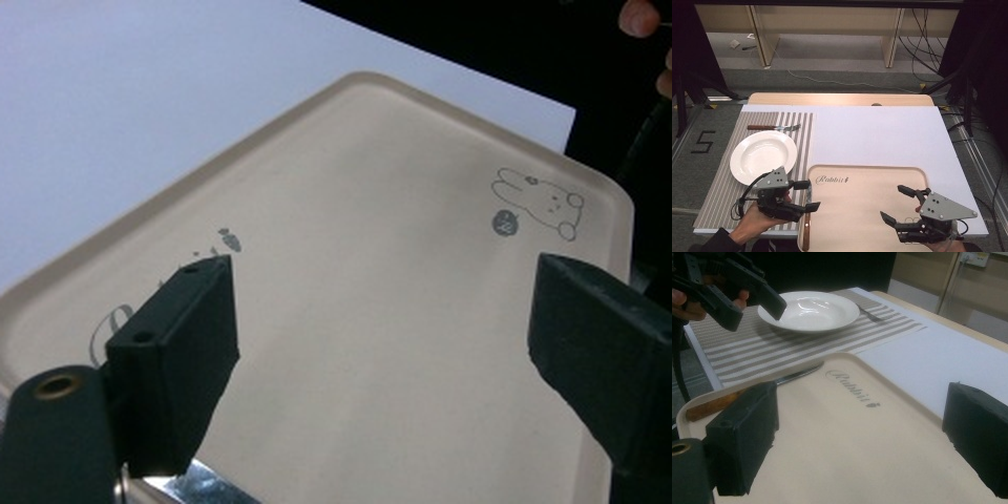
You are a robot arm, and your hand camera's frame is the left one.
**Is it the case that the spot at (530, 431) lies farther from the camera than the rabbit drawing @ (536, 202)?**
Nope.

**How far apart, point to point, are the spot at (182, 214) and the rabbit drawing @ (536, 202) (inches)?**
About 10.3 inches.

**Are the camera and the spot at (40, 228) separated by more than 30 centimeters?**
Nope.

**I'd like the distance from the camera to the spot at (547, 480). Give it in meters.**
About 0.203 meters.

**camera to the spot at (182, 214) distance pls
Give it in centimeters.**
About 27.0 centimeters.

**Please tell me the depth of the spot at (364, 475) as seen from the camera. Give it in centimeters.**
About 19.0 centimeters.

